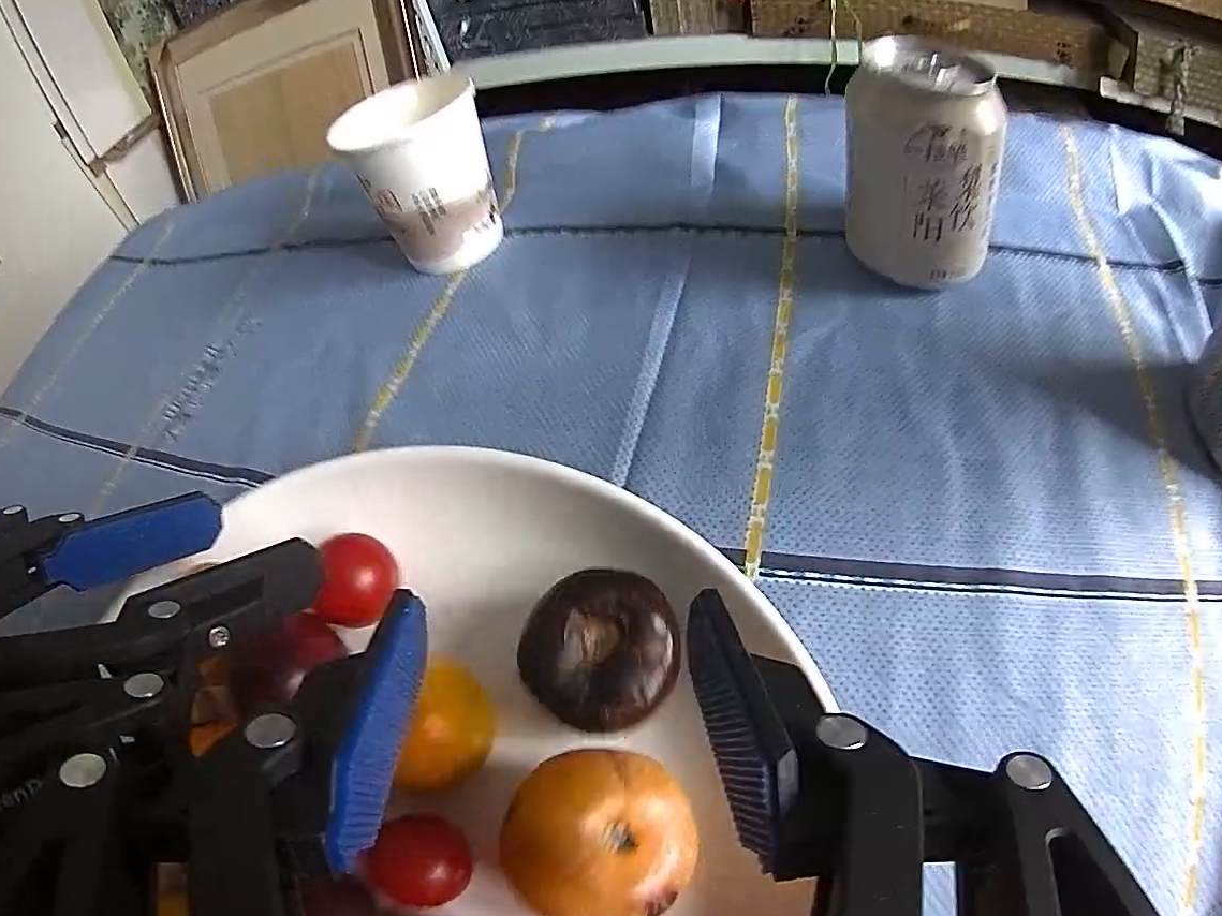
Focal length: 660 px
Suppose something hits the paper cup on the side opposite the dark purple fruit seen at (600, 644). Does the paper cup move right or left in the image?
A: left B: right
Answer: B
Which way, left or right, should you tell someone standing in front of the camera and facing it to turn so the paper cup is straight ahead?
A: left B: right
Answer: B
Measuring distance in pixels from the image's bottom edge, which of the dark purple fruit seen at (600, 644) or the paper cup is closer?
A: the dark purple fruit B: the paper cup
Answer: A
